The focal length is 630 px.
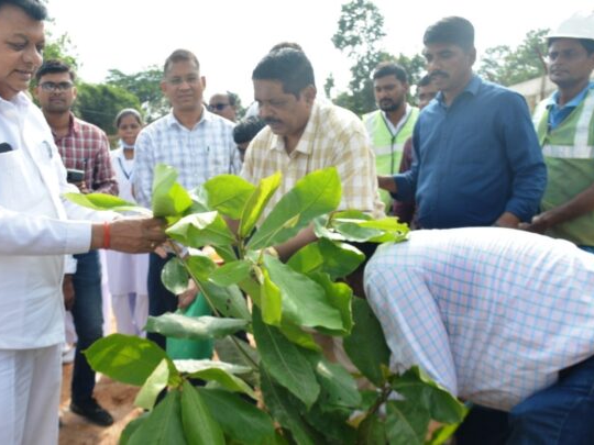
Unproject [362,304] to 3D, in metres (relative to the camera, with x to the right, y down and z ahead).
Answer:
(0.17, 0.22, 1.70)

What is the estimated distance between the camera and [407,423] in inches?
59.1

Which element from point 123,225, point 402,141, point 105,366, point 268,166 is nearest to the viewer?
point 105,366

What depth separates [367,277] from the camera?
1.72 metres

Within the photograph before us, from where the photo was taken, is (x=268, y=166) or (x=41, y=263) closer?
(x=41, y=263)

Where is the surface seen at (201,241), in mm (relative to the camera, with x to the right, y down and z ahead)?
(-215, 42, 1425)

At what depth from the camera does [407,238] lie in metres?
1.78

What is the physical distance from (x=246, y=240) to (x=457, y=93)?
172 centimetres

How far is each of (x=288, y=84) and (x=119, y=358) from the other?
1.47 metres

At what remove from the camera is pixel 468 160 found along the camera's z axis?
9.12ft

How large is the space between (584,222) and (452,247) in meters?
1.46

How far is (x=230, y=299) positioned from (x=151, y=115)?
2173 inches

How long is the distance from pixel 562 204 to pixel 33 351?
2.27 m

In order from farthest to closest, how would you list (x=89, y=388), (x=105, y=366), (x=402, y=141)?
(x=402, y=141)
(x=89, y=388)
(x=105, y=366)

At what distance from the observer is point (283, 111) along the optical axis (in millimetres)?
2585

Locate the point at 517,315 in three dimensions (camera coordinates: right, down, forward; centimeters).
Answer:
(57, 24, 165)

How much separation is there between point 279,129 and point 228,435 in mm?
1469

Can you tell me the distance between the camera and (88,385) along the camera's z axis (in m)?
3.44

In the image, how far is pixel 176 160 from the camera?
366cm

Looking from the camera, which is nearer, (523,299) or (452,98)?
(523,299)

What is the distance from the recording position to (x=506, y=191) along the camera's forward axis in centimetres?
278

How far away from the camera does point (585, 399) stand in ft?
5.26

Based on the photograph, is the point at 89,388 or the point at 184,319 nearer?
the point at 184,319
